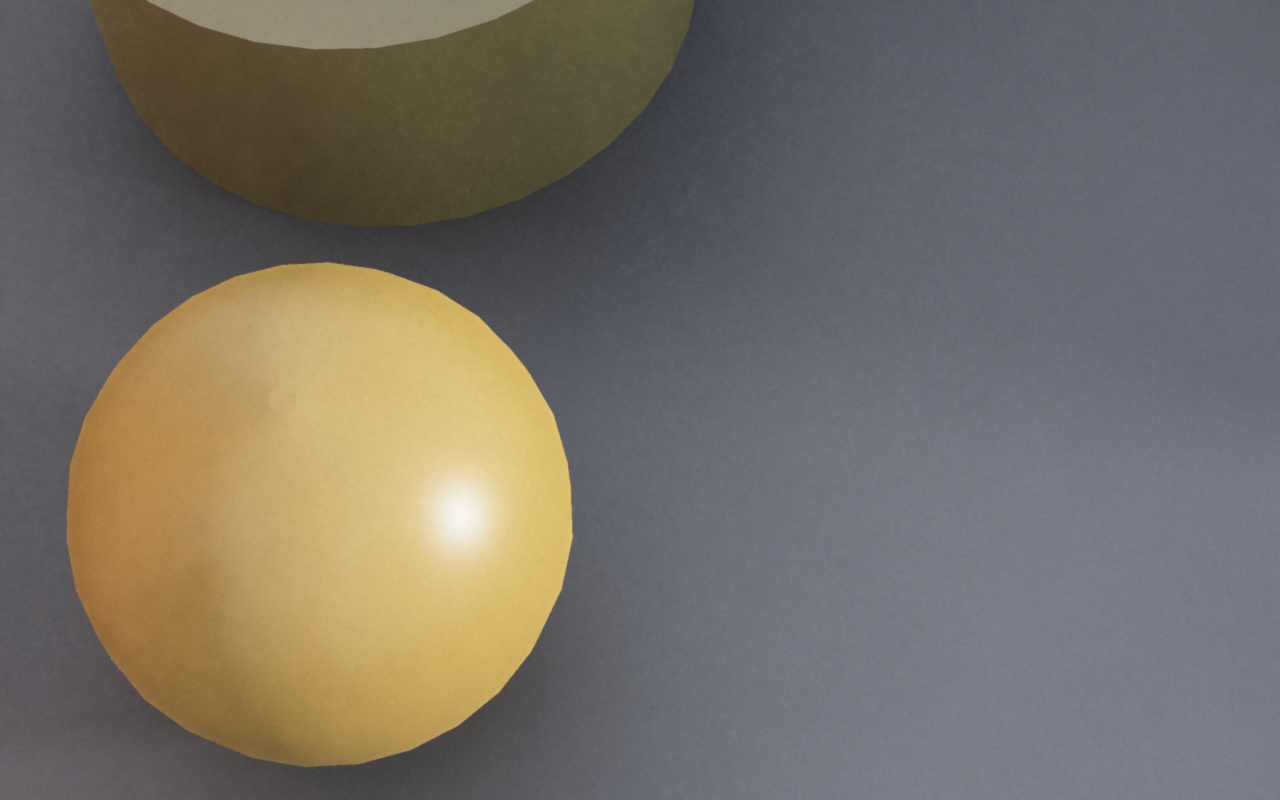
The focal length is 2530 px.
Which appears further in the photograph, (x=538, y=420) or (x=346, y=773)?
(x=346, y=773)

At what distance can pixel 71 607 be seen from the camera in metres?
0.369

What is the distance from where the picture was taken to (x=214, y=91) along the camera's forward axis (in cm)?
37.3

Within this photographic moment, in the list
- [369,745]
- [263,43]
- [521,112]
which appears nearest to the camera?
[369,745]

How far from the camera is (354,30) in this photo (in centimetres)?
35.6

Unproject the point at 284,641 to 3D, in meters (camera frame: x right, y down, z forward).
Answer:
(-0.043, 0.029, 0.308)

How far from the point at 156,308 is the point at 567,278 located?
6.4 centimetres

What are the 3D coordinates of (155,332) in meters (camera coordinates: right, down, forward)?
(-0.062, -0.009, 0.326)

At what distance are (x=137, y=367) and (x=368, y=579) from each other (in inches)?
1.68

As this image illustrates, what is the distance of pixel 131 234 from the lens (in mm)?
398

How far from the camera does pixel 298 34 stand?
0.356m

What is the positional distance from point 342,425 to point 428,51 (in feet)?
0.238

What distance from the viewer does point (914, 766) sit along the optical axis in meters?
0.354

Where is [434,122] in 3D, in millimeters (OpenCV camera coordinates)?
(-30, -41, 373)

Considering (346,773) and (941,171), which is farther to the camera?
(941,171)

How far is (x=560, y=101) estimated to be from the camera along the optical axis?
382mm

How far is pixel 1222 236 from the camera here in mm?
391

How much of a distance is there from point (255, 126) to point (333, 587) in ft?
0.320

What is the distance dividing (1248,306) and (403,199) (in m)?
0.130

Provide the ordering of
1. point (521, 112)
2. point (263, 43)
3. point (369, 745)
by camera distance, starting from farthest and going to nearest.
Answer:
point (521, 112) → point (263, 43) → point (369, 745)

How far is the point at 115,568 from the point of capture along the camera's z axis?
1.030ft

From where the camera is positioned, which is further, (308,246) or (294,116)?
(308,246)
